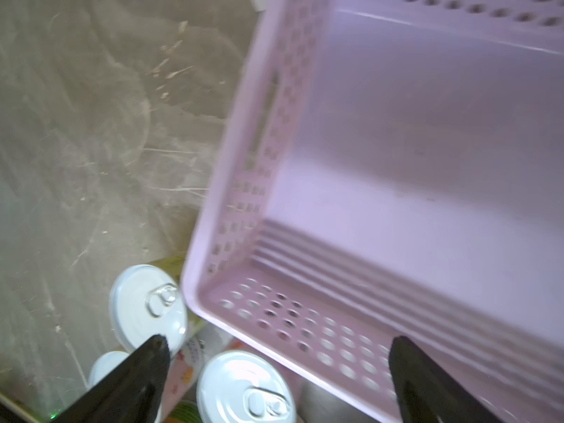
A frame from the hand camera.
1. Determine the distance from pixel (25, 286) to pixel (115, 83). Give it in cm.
28.2
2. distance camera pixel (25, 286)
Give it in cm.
30.9
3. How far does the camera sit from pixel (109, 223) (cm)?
27.4
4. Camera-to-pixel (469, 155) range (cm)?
19.0
